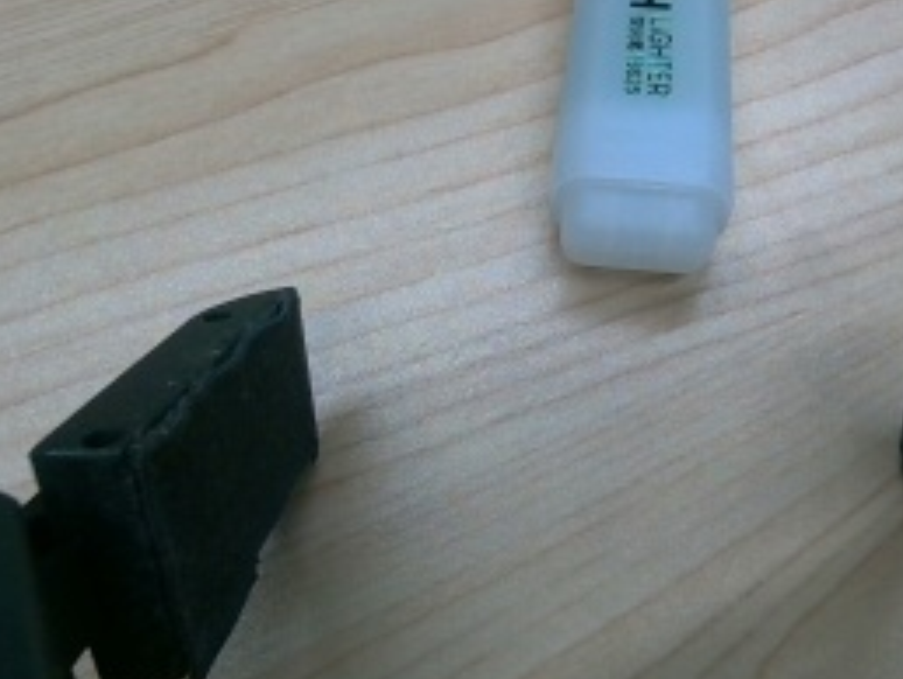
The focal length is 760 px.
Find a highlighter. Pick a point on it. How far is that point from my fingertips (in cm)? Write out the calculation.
Where the fingertips would meet: pixel (594, 320), depth ≈ 10.8 cm
Highlighter: pixel (645, 148), depth ≈ 10.5 cm
Ahead = object depth - fingertip depth = 10.5 - 10.8 = -0.3 cm
Right of the fingertips ≈ 0.7 cm
Down from the fingertips ≈ -2.4 cm
Total distance = √(ahead² + right² + down²) = √((-0.3)² + 0.7² + (-2.4)²) = 2.5 cm
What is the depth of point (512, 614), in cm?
9.4
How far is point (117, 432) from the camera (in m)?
0.061
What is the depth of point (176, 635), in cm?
6.5
